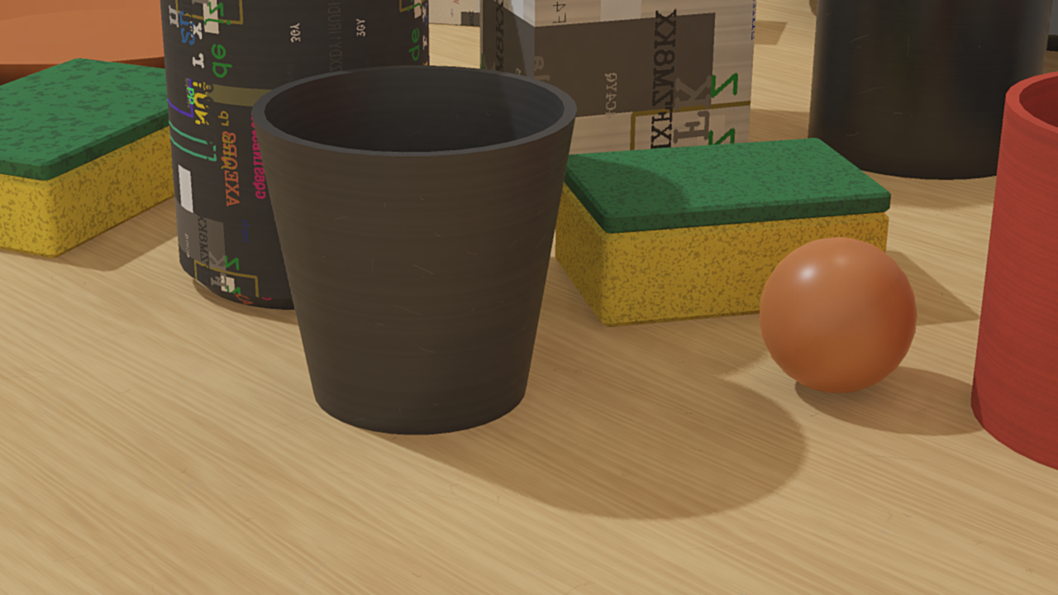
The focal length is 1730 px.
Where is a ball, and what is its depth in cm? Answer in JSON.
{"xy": [838, 315], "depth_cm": 42.3}
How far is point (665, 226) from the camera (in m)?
0.474
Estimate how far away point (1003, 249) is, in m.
0.410
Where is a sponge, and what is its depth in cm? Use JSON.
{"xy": [81, 153], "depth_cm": 53.1}
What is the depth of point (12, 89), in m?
0.590
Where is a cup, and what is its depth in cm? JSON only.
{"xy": [417, 235], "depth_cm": 39.3}
